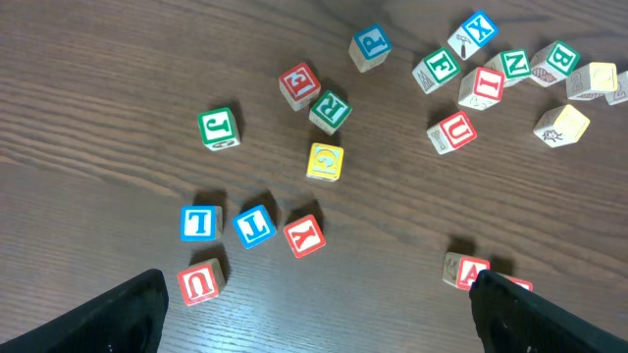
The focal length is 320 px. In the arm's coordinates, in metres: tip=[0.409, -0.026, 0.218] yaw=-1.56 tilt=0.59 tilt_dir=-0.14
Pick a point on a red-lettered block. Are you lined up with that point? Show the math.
Red-lettered block: pixel (304, 234)
Spot straight below the gripper: (293, 240)
Offset right in the picture ≈ 0.010 m
Offset up in the picture ≈ 0.006 m
Picture right, in the arm's axes = (cos(yaw), sin(yaw)) = (cos(-1.56), sin(-1.56)) = (0.011, -1.000)
Picture up, in the arm's axes = (-sin(yaw), cos(yaw)) = (1.000, 0.011)
Move = offset right × picture right + offset up × picture up = 0.010 × (0.011, -1.000) + 0.006 × (1.000, 0.011) = (0.006, -0.010) m
New position = tip + move = (0.409, -0.026) + (0.006, -0.010) = (0.415, -0.036) m
Distance to move = √(0.006² + (-0.010)²) = 0.012 m
Lined up (within 0.02 m)? 0.012 < 0.02, so yes
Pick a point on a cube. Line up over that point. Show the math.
Cube: pixel (478, 29)
Spot straight below the gripper: (293, 240)
Offset right in the picture ≈ 0.182 m
Offset up in the picture ≈ 0.210 m
Picture right, in the arm's axes = (cos(yaw), sin(yaw)) = (cos(-1.56), sin(-1.56)) = (0.011, -1.000)
Picture up, in the arm's axes = (-sin(yaw), cos(yaw)) = (1.000, 0.011)
Move = offset right × picture right + offset up × picture up = 0.182 × (0.011, -1.000) + 0.210 × (1.000, 0.011) = (0.212, -0.180) m
New position = tip + move = (0.409, -0.026) + (0.212, -0.180) = (0.621, -0.206) m
Distance to move = √(0.212² + (-0.180)²) = 0.278 m
Lined up already (within 0.02 m)? 0.278 ≥ 0.02, so no
